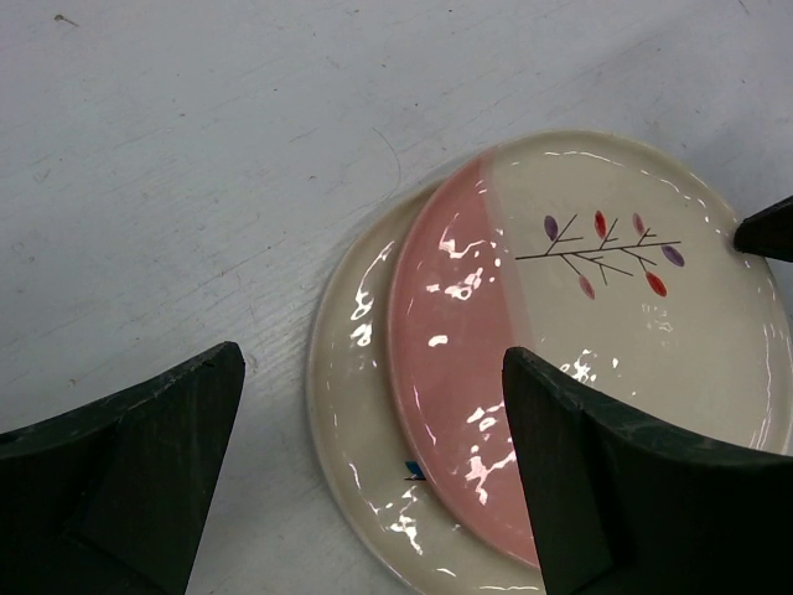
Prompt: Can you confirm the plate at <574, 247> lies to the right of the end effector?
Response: yes

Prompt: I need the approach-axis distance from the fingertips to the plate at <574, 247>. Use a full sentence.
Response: Moving straight along its axis, the tool tip reaches the level of the plate at <574, 247> after 91 millimeters.

